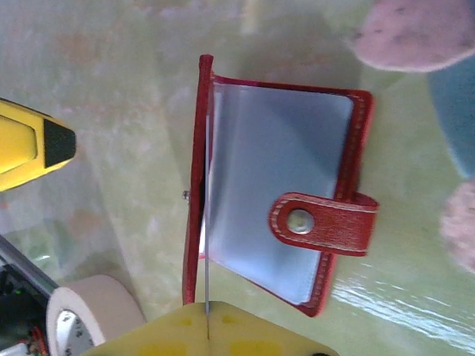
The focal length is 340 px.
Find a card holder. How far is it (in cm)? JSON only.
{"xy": [288, 209], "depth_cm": 13.9}
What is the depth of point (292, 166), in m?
0.14
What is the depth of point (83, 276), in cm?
32.9
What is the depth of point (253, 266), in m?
0.16
